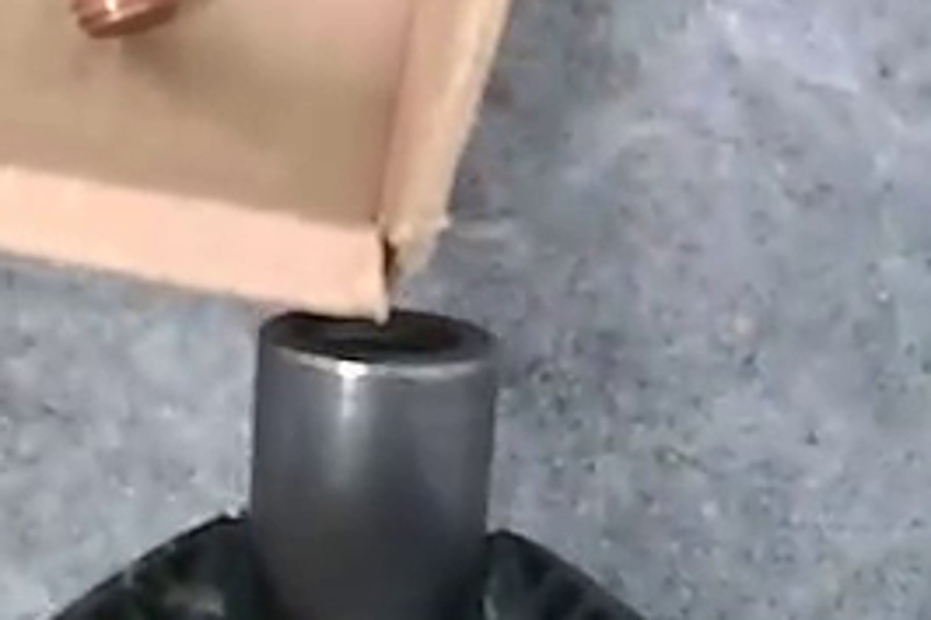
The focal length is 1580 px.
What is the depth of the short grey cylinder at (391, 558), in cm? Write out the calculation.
Real size: about 1.7 cm
Edges: (257, 551), (481, 564)
Apparent size = sqrt((481 - 257)^2 + (564 - 551)^2) = 224 px
Distance = focal length * real size / apparent size = 1580 * 1.7 / 224 = 12.0 cm
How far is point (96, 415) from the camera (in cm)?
15.5
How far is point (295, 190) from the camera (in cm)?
15.2
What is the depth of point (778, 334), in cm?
15.8
